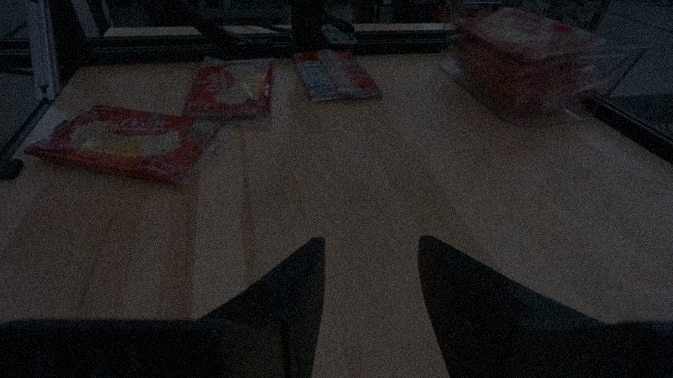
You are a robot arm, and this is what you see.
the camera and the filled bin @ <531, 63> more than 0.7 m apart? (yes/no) no
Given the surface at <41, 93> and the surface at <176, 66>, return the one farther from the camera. the surface at <176, 66>
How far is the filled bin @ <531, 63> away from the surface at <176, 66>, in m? 0.501 m
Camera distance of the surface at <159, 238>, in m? 0.276 m
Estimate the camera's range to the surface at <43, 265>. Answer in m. 0.251 m
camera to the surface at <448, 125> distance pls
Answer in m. 0.438 m
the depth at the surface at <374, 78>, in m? 0.538 m
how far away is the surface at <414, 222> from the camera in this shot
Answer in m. 0.305 m
